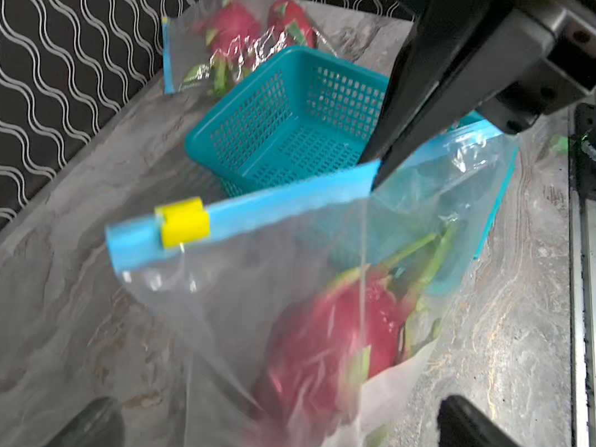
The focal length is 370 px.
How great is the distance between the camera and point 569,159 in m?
0.58

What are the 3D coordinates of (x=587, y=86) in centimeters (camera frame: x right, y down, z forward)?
(12.0, -5.3, 15.8)

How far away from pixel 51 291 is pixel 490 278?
1.783 feet

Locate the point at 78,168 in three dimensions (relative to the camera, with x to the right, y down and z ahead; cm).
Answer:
(-33.8, -7.9, 55.9)

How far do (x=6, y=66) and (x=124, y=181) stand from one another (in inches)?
7.91

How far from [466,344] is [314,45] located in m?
0.51

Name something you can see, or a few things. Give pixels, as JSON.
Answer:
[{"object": "yellow slider", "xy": [184, 223]}]

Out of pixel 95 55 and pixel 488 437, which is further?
pixel 95 55

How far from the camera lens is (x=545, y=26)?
5.19 inches

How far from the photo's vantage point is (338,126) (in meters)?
0.60

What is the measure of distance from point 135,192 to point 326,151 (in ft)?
0.96

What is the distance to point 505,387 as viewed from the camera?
407mm

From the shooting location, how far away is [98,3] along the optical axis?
22.43 inches

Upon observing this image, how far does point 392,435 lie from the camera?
0.38m

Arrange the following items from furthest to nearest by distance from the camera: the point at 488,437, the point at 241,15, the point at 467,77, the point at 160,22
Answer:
the point at 160,22 > the point at 241,15 > the point at 467,77 > the point at 488,437

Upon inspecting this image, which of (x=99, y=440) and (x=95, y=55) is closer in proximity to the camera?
(x=99, y=440)

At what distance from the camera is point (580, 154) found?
57.5 cm

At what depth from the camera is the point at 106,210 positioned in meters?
0.52
